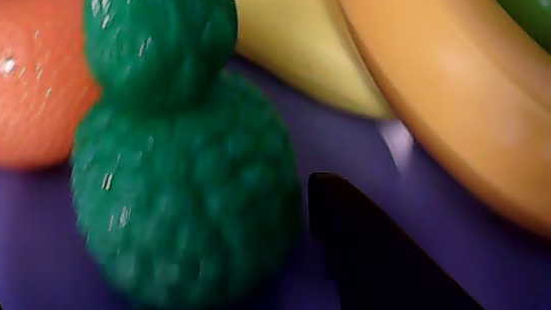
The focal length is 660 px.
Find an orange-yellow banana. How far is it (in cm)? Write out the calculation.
Location: (420, 30)
Edges: (380, 89), (498, 3)
Size in the image = √((498 - 380)² + (89 - 3)²) = 146 px
Physical size ≈ 3.3 cm
Distance from the camera = focal length · physical size / size in the image = 660 · 3.3 / 146 = 14.9 cm
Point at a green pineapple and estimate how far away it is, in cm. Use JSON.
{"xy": [183, 162], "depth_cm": 10.5}
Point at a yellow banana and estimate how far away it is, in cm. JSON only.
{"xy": [279, 21], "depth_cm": 18.0}
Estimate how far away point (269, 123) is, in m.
0.116
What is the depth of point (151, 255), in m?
0.104
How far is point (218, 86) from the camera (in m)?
0.114
